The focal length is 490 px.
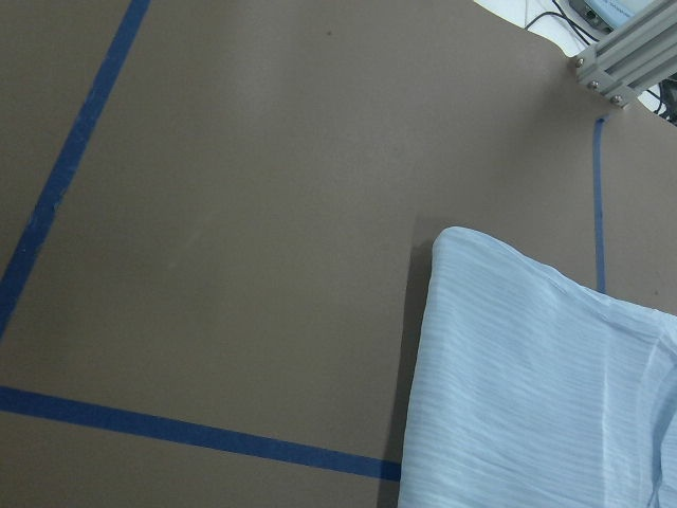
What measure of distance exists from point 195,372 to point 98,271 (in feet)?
0.228

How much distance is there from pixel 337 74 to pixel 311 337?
0.190 metres

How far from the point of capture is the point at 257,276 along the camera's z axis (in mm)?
281

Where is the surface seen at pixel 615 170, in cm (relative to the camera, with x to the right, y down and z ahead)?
(26.2, -8.2, 46.7)

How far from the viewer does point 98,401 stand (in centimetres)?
22.9

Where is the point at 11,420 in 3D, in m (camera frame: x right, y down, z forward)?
(-0.143, 0.071, 0.213)

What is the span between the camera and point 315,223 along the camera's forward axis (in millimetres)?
308

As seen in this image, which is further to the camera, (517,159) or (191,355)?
(517,159)

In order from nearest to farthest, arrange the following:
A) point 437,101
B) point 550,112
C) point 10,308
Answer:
point 10,308 → point 437,101 → point 550,112

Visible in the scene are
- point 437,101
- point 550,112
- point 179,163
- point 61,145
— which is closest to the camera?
point 61,145

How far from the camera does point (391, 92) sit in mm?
370

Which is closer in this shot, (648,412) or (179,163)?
(179,163)

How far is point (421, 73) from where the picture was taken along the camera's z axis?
38.9 centimetres

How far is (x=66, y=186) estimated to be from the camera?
0.250m

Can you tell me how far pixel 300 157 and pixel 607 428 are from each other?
0.298 m

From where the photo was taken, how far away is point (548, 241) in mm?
399

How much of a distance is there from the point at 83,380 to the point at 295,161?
0.173 metres

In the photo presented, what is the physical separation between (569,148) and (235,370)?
35.9 cm

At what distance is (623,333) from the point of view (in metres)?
0.402

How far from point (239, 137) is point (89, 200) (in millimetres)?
95

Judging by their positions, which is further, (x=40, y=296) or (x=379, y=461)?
(x=379, y=461)

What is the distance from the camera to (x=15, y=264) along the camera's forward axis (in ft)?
0.757

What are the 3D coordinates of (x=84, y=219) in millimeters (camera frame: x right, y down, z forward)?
(-129, -19, 250)
